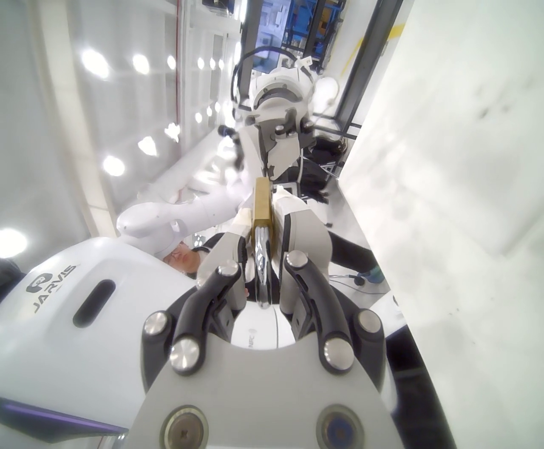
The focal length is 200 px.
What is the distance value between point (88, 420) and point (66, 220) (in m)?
4.86

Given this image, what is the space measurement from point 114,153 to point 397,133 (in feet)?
15.87

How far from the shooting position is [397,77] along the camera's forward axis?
0.39 metres

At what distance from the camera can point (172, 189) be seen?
4917 mm

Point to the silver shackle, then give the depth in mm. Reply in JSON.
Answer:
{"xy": [262, 263], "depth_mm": 102}

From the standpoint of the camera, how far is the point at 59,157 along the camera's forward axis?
3.19 metres

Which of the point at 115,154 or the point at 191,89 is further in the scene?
the point at 191,89

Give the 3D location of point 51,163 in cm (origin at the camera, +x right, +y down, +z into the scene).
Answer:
(-350.2, -86.0, 307.6)

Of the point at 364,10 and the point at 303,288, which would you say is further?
the point at 364,10

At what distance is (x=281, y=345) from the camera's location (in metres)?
0.30

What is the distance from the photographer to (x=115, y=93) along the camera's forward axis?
3.49 metres

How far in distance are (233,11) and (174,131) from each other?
9.355 ft

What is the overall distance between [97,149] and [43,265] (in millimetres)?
4425

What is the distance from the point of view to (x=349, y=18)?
2.94 meters

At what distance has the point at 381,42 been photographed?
97.5cm

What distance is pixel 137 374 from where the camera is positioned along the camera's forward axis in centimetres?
23.5

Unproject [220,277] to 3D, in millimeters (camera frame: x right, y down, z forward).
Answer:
(-19, 24, 81)

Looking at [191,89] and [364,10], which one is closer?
[364,10]
